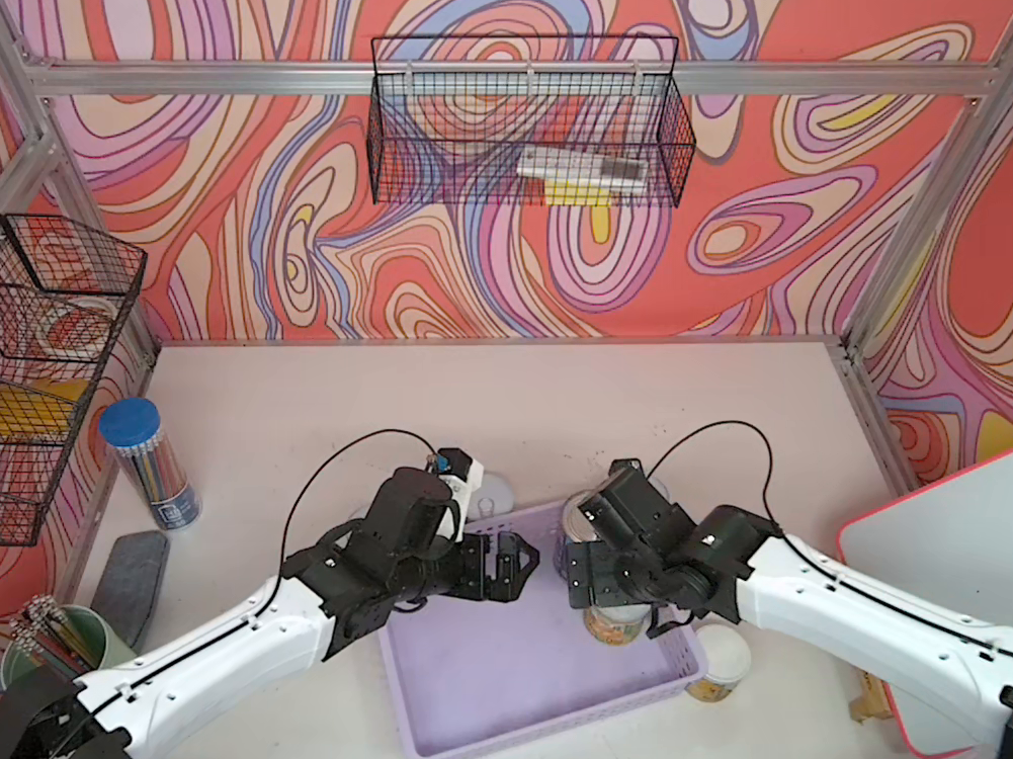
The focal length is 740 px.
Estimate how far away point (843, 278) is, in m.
1.182
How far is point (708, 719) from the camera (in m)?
0.849
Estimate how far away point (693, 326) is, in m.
1.252
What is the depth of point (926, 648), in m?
0.472
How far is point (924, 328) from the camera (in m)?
1.098
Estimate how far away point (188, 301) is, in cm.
119.6
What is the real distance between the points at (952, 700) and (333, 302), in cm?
97.8
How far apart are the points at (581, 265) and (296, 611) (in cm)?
77.8
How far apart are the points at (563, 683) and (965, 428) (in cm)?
64.9
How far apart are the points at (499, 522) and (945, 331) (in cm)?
69.2
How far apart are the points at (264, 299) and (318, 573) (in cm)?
70.2
